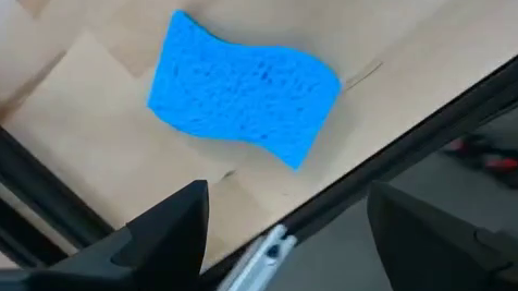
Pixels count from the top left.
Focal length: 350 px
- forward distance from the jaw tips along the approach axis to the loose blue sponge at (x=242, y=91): 12 cm
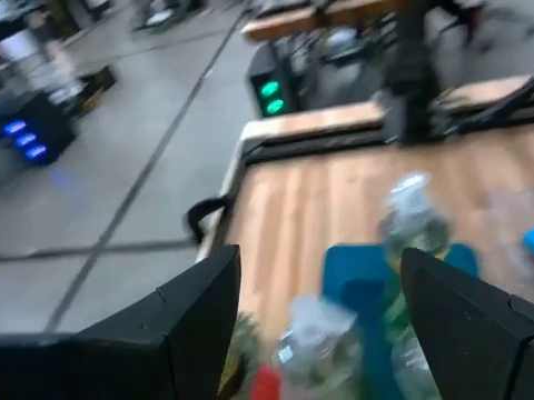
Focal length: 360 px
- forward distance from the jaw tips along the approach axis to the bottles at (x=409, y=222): 17 cm
